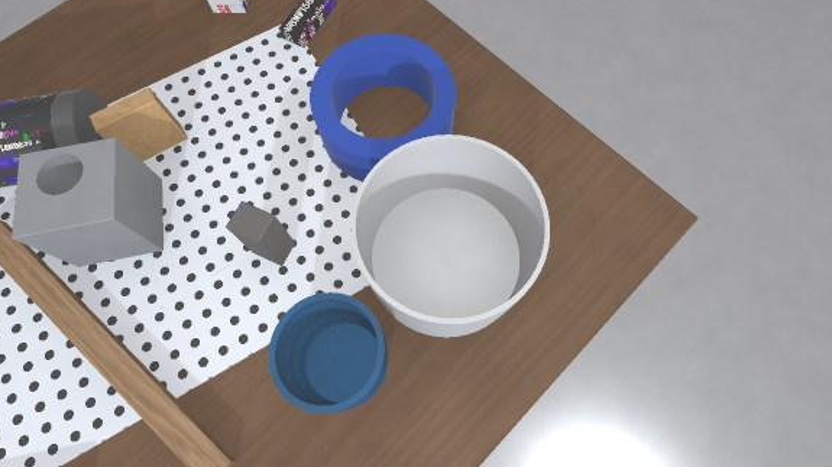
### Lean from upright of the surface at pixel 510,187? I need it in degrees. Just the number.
2

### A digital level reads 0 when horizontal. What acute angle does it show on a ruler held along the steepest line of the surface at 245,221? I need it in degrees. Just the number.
0

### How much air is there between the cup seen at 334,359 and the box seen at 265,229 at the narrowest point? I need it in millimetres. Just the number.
50

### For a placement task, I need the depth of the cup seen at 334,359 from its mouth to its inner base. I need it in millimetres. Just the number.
71

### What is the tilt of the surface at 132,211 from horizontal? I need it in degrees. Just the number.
90

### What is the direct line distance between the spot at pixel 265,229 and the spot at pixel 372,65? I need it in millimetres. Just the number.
159

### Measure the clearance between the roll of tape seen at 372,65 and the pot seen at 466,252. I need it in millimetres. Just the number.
9

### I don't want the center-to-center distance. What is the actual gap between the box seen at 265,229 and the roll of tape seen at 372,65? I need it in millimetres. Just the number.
65

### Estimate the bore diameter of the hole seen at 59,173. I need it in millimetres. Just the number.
29

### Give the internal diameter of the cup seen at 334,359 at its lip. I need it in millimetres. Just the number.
57

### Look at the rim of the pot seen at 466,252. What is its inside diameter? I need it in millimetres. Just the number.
111

